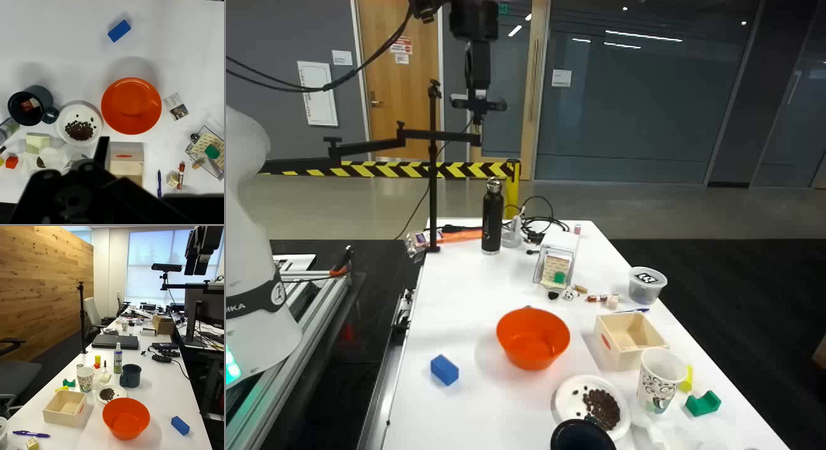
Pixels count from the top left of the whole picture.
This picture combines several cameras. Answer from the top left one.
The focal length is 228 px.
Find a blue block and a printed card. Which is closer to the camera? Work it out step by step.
Blue block: pixel (119, 30), depth ≈ 59.0 cm
Printed card: pixel (176, 106), depth ≈ 69.6 cm
Comparison: 59.0 < 69.6
Answer: blue block
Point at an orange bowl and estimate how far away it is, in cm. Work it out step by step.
Pixel: (132, 105)
Endpoints: (100, 106), (161, 106)
Apparent size = 161 - 100 = 61 px
Actual size ≈ 17.6 cm
Distance from the camera = focal length · actual size / apparent size = 228 · 17.6 / 61 = 65.8 cm
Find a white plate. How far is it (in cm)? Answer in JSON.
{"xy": [69, 114], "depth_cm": 73.2}
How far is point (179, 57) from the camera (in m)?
0.64
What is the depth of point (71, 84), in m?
0.69
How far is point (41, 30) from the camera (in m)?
0.62
